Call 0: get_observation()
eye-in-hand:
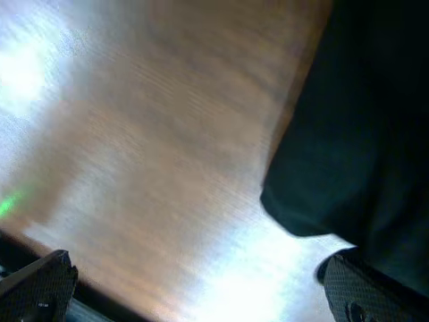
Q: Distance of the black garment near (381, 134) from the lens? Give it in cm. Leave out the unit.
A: 13.3
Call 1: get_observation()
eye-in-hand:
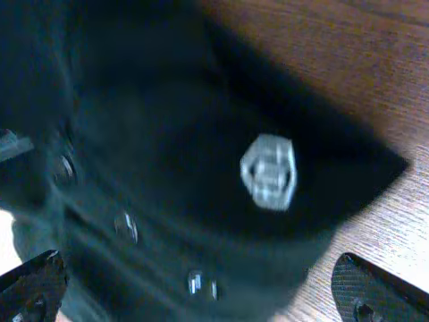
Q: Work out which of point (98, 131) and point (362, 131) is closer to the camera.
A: point (362, 131)
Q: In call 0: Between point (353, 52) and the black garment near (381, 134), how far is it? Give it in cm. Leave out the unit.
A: 3.9
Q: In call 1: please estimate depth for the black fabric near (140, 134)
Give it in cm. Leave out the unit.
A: 15.2
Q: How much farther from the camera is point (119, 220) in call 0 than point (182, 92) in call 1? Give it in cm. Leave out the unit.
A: 10.3
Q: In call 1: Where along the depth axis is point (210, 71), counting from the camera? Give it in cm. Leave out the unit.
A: 13.4
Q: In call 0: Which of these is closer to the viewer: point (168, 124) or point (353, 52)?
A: point (353, 52)
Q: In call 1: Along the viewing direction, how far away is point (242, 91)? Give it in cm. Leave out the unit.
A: 13.3
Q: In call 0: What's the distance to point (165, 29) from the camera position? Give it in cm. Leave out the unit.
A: 13.7
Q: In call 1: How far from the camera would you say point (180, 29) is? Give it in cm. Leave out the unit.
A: 13.5
